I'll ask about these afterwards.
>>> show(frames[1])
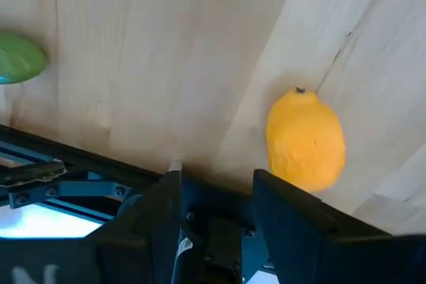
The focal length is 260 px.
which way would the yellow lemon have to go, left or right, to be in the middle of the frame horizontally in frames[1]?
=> Left.
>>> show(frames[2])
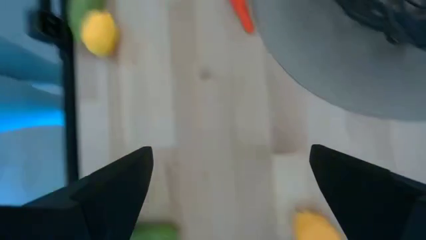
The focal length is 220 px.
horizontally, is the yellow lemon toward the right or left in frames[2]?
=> Left.
